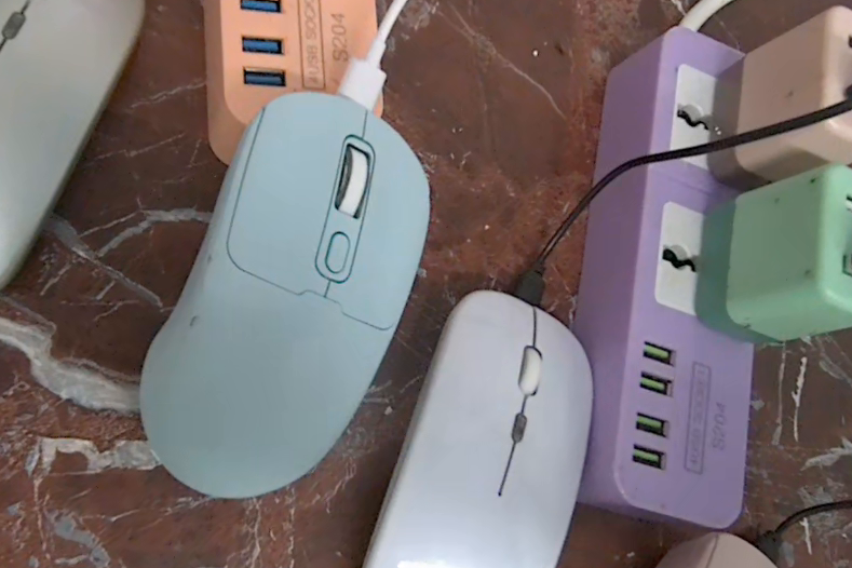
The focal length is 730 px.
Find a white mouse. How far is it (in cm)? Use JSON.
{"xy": [483, 490], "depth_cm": 21.4}
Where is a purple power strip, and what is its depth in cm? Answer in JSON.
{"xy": [670, 368], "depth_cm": 23.3}
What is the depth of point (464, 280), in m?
0.252
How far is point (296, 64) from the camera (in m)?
0.212
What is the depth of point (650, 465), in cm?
22.5
